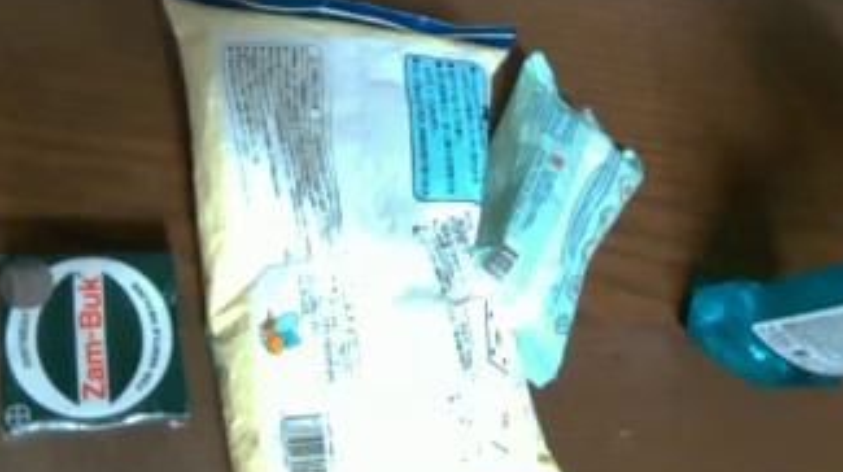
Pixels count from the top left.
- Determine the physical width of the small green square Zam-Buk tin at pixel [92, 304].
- about 2.3 in
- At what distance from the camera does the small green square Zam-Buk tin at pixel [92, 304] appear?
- about 11.6 in
